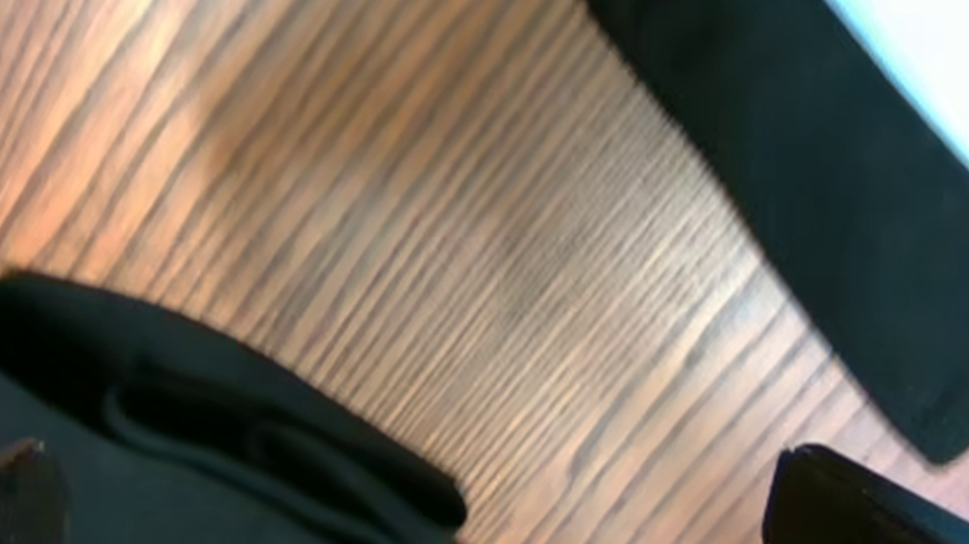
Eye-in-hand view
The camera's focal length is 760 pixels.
Q1. Sideways adjustment for the black fabric near x=951, y=317? Tell me briefly.
A1. Maybe 5.6 inches right.

Q2. How far forward of the tool tip is the black fabric near x=951, y=317, along the tool axis? Tell me briefly.
A2. About 3.9 inches.

